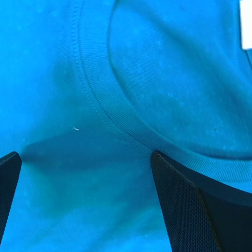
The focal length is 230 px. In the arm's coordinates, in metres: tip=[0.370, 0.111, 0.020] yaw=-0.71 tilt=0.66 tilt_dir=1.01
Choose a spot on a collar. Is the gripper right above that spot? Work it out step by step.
Collar: pixel (131, 126)
Where the gripper would land: (86, 155)
Error right in the picture ≈ 0.030 m
Error up in the picture ≈ 0.020 m
Picture right, in the arm's axes = (cos(yaw), sin(yaw)) = (cos(-0.71), sin(-0.71)) = (0.758, -0.652)
Picture up, in the arm's axes = (-sin(yaw), cos(yaw)) = (0.652, 0.758)
Move = error right · picture right + error up · picture up = 0.030 · (0.758, -0.652) + 0.020 · (0.652, 0.758) = (0.036, -0.004) m
Goal = tip + move = (0.370, 0.111) + (0.036, -0.004) = (0.406, 0.107) m
Distance to move = √(0.036² + (-0.004)²) = 0.036 m
Lined up (within 0.02 m)? 0.036 ≥ 0.02, so no
